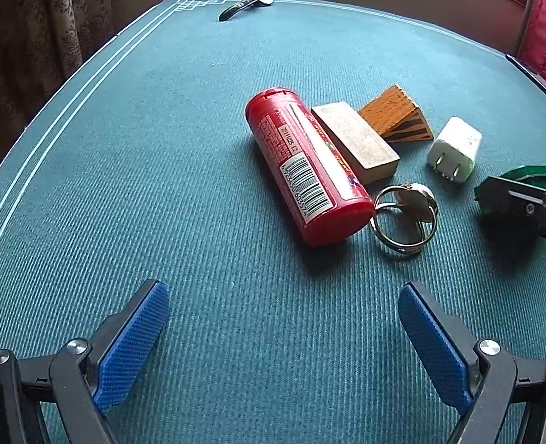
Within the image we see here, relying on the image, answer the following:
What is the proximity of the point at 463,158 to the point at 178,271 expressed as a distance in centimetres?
16.7

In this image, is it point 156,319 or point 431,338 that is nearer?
point 431,338

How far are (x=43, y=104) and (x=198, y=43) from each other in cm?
58.9

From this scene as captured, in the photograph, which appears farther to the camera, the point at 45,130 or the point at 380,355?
the point at 45,130

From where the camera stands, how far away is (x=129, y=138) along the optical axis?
17.4 cm

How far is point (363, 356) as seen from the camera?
110 mm

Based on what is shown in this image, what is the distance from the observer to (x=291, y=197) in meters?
0.13

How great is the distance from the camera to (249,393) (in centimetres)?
10.0

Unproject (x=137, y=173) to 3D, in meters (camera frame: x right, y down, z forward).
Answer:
(-0.076, -0.026, 0.157)

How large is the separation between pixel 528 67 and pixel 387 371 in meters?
0.66

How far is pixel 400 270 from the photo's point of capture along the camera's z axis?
0.13 m

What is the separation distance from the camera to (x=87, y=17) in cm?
48.7

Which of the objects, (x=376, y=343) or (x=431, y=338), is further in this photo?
(x=376, y=343)

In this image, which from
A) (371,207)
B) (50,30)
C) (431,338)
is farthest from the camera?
(50,30)

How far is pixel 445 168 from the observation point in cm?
16.5

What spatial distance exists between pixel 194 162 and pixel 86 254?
0.253 feet

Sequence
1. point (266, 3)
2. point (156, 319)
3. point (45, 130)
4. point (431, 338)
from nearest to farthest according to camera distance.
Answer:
point (431, 338), point (156, 319), point (45, 130), point (266, 3)

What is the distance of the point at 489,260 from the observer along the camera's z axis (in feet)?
0.45

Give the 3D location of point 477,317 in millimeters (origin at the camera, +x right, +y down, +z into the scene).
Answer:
(98, 49, 119)

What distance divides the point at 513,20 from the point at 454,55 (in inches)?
18.51

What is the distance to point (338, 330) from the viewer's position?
116 millimetres

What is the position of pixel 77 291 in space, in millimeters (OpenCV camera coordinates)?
(-88, 33, 116)

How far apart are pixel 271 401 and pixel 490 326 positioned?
10.9 cm
